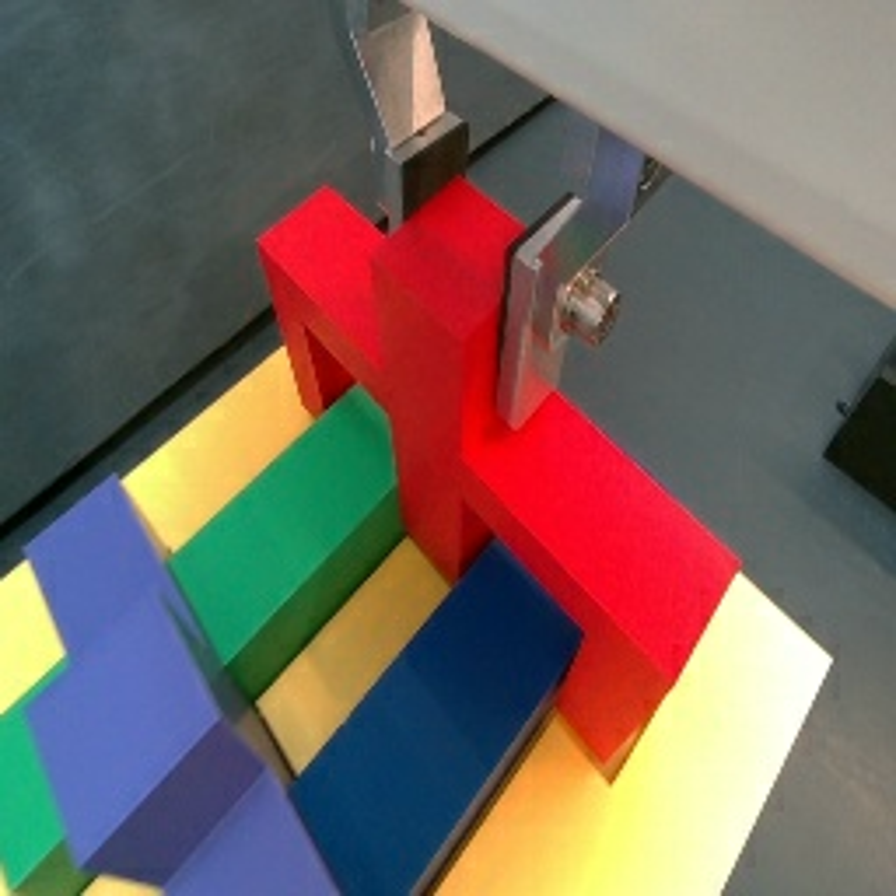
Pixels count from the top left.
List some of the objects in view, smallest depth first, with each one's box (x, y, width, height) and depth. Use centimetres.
purple block: [28, 598, 238, 288], 10.7 cm
purple block: [164, 774, 176, 122], 13.0 cm
dark blue block: [290, 546, 291, 350], 14.7 cm
dark blue block: [24, 476, 179, 182], 16.3 cm
yellow board: [441, 578, 389, 318], 16.7 cm
green block: [172, 388, 230, 312], 18.2 cm
yellow board: [259, 539, 189, 235], 18.9 cm
yellow board: [122, 350, 190, 200], 22.5 cm

